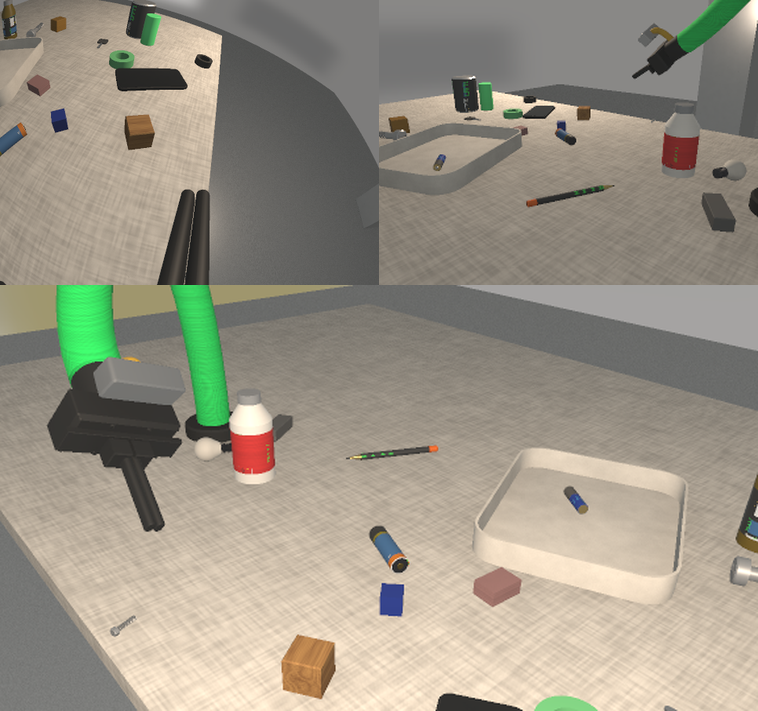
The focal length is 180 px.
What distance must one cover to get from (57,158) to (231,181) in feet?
3.80

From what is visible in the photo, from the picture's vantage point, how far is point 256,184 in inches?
50.60

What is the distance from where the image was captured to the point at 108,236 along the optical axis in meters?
0.17

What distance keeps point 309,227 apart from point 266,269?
570 mm

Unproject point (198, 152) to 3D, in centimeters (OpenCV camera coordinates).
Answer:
(1.5, 1.7, 28.6)

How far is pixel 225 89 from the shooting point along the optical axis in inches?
77.45

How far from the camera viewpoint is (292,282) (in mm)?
837

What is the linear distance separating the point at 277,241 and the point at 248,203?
354 millimetres

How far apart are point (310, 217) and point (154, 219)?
1.55 m

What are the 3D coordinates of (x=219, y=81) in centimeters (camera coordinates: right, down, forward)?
(35.7, -71.5, 205.4)

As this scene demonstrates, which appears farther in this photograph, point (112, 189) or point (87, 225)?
point (112, 189)

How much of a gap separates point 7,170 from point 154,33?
45.6cm

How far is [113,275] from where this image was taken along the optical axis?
0.15 metres

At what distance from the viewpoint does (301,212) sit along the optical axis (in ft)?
4.02

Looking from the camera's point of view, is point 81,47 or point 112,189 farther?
point 81,47

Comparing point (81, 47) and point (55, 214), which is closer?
point (55, 214)

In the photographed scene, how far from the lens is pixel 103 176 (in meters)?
0.21

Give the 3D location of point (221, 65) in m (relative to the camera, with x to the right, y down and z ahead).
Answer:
(0.426, -1.056, 2.352)

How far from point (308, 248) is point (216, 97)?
1.39m

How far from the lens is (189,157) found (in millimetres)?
276

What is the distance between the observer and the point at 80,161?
0.702 ft
